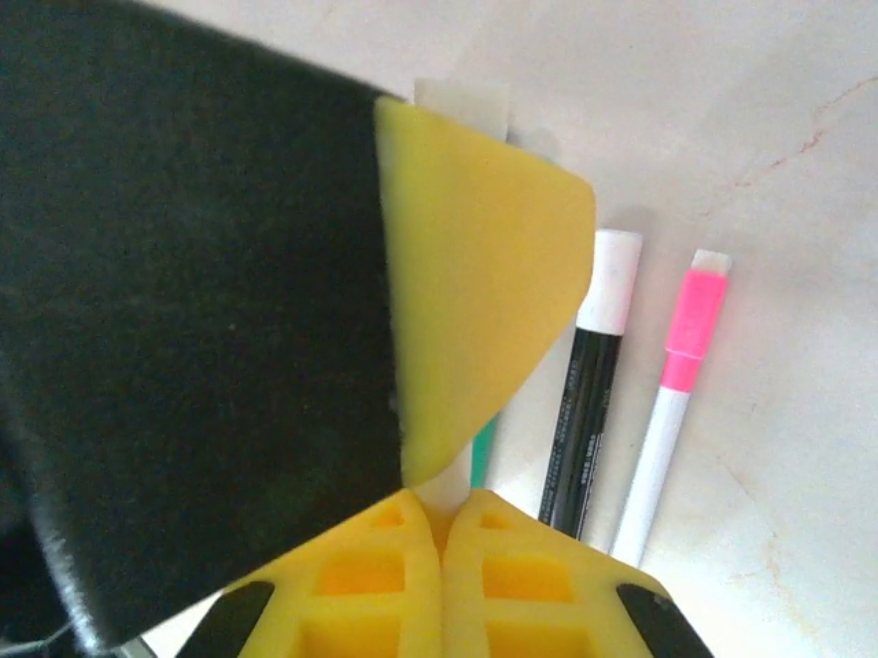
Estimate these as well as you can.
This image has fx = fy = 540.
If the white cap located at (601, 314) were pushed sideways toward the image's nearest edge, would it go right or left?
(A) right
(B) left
A
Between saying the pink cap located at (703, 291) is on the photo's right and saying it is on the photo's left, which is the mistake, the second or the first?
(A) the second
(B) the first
A
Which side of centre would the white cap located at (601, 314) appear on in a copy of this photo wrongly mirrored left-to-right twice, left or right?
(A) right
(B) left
A
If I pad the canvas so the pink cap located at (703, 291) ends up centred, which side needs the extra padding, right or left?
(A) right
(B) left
A
